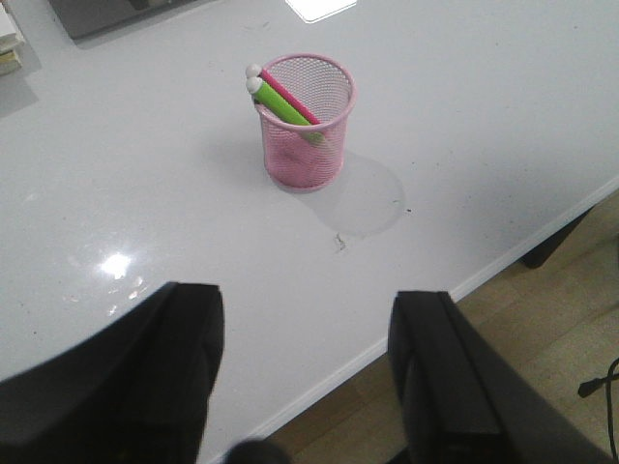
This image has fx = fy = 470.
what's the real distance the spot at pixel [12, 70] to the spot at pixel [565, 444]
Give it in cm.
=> The actual distance between the spot at pixel [12, 70] and the spot at pixel [565, 444] is close to 64 centimetres.
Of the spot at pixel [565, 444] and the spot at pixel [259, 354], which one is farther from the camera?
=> Depth comparison of the spot at pixel [259, 354] and the spot at pixel [565, 444]: the farther is the spot at pixel [259, 354].
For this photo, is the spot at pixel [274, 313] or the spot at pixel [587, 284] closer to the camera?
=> Weighing the spot at pixel [274, 313] against the spot at pixel [587, 284] for camera distance, the nearer is the spot at pixel [274, 313].
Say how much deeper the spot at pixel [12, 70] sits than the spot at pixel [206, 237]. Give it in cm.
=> Along the optical axis, the spot at pixel [12, 70] is offset behind the spot at pixel [206, 237] by 10 centimetres.
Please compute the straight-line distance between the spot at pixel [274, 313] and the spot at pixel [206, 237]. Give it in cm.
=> distance from the spot at pixel [274, 313] to the spot at pixel [206, 237] is roughly 10 centimetres
